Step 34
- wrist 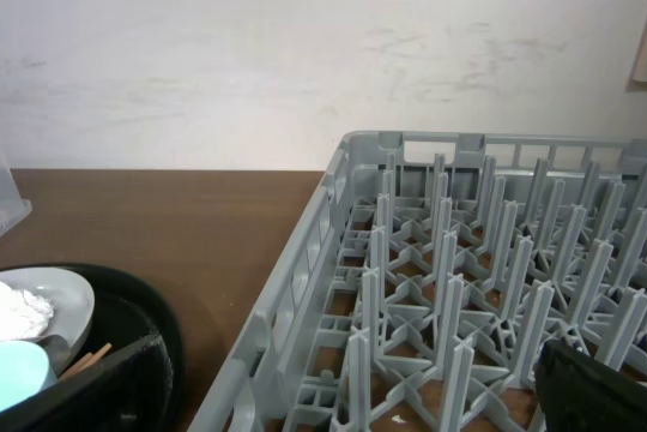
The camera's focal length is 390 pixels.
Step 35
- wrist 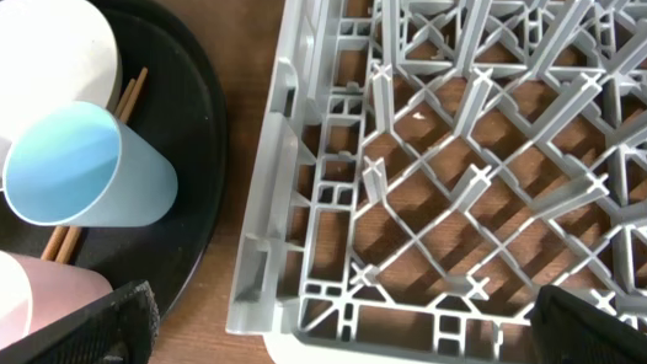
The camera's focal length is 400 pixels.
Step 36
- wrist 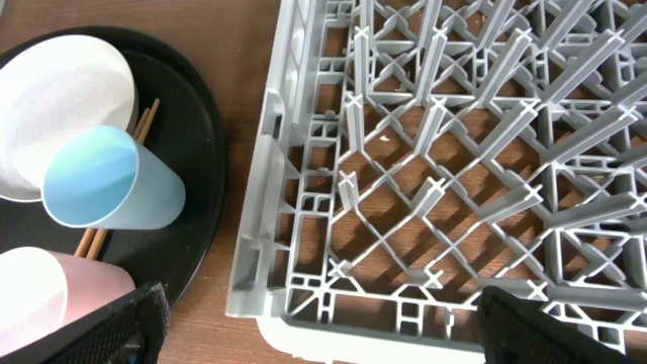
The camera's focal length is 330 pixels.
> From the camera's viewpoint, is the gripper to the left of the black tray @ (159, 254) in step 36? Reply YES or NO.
NO
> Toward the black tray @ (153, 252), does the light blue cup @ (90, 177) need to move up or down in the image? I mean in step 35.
down
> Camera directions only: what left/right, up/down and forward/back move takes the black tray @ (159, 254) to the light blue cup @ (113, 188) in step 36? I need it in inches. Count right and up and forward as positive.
(-1.3, +2.4, -0.6)
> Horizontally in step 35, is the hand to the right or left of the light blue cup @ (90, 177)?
right
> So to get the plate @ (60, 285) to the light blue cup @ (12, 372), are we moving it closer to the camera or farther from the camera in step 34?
closer
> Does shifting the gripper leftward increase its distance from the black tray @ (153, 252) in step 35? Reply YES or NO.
NO
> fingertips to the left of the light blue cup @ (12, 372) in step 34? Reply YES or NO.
NO
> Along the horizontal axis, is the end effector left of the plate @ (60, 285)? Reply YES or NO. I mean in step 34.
NO
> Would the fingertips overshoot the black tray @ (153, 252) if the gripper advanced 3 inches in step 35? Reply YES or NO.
NO
